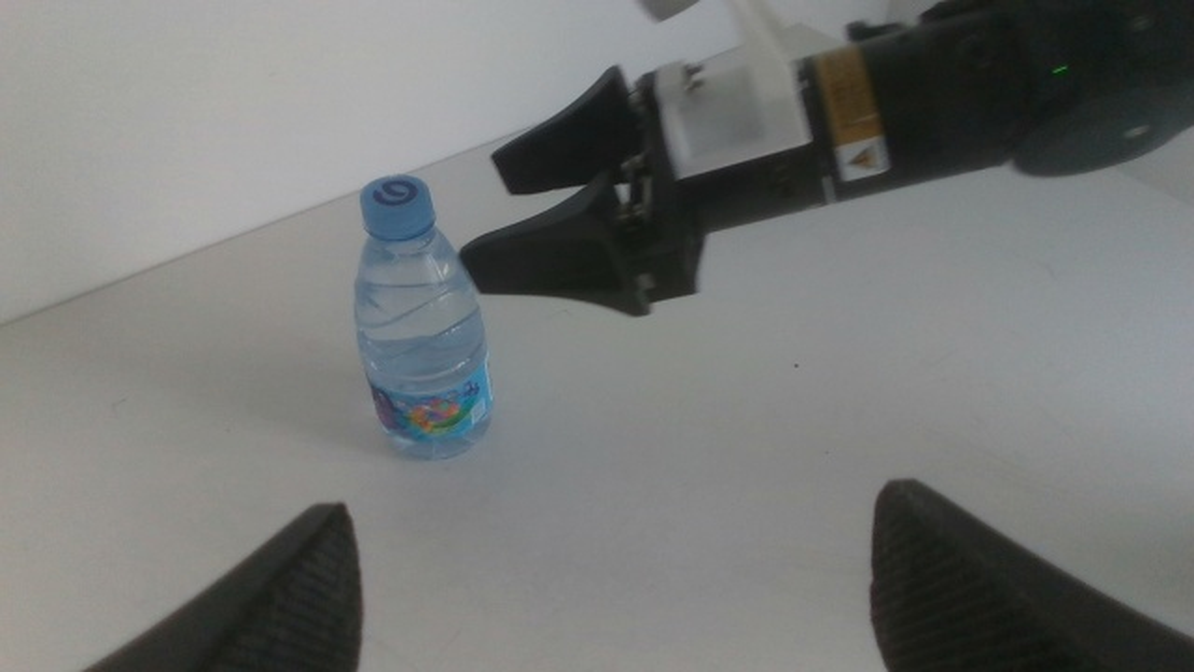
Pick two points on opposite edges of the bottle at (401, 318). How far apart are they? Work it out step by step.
Actual span ≈ 6.3 cm
Edge pixels: (355, 325), (480, 307)
Apparent span = sqrt((480 - 355)^2 + (325 - 307)^2) = 126 px
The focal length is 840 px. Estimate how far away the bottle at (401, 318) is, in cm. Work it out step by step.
Depth = focal length * actual span / apparent span = 840 * 6.3 / 126 = 42.0 cm
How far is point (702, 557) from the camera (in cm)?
43.4
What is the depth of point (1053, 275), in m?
0.588
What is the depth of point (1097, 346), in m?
0.537
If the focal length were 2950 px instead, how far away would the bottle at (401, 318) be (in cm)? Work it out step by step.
Depth = focal length * actual span / apparent span = 2950 * 6.3 / 126 = 147.5 cm
